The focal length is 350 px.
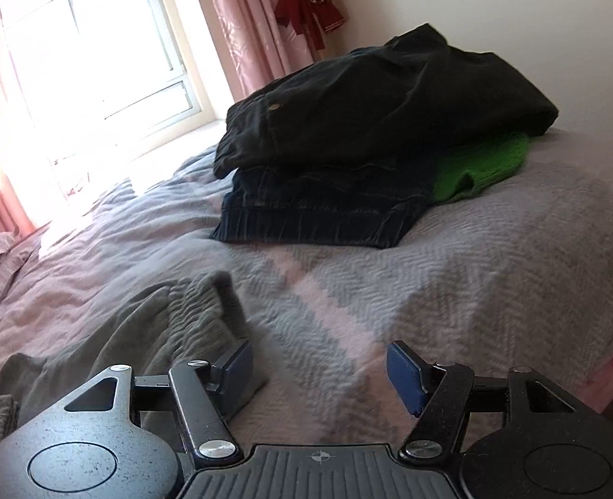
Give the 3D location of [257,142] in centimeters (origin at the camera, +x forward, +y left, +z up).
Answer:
(44.7, 6.5, 14.2)

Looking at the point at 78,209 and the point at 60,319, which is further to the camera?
the point at 78,209

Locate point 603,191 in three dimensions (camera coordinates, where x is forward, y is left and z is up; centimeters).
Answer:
(26.6, -31.0, 6.5)

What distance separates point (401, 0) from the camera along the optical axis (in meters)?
1.399

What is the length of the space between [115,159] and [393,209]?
264.4 cm

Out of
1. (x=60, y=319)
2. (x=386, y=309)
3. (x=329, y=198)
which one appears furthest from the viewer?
(x=60, y=319)

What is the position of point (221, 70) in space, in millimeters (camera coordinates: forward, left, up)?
(1888, 521, 1086)

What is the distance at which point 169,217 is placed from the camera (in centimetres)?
66.9

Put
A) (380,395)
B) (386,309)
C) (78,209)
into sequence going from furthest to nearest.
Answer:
(78,209)
(386,309)
(380,395)

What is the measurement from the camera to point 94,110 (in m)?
2.130

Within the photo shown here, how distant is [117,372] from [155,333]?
18.6cm

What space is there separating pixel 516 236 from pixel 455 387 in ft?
0.708

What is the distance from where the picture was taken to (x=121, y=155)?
7.904 feet

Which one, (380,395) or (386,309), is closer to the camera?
(380,395)

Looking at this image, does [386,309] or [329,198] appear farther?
[329,198]

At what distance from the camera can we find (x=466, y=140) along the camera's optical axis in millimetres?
405

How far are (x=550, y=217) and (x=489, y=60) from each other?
38.1 centimetres

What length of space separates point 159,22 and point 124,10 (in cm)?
32.2

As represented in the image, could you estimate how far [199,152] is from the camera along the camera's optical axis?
1131 millimetres

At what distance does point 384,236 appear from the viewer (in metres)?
0.365

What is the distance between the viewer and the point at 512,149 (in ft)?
1.272

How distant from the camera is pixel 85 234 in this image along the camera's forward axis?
852mm

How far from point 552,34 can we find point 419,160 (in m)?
1.144
